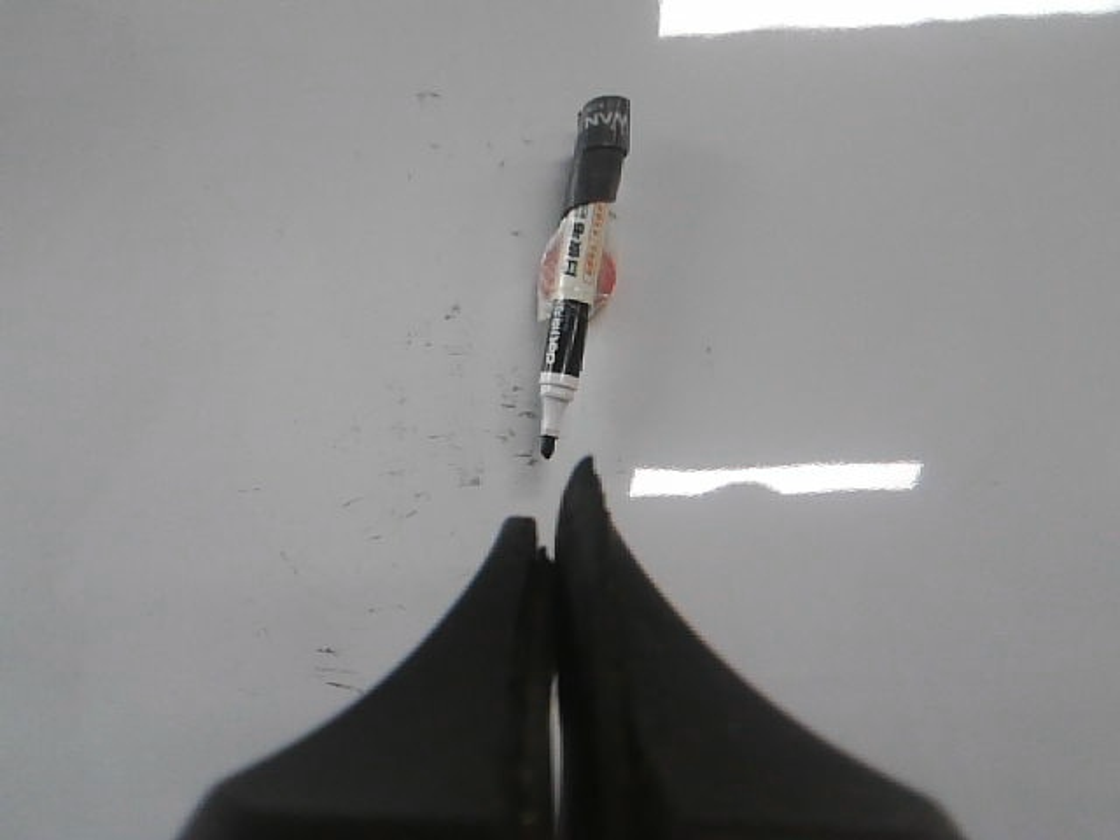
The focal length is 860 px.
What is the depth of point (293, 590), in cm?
32.6
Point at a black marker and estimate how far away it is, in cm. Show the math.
Location: (604, 118)
Opposite edges: (544, 453), (609, 97)
Size in pixels = √((609 - 544)² + (453 - 97)²) = 362 px
Actual size ≈ 13.8 cm
Distance from the camera = focal length · actual size / size in pixels = 860 · 13.8 / 362 = 32.8 cm
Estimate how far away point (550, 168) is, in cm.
35.6
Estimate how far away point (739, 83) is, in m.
0.36
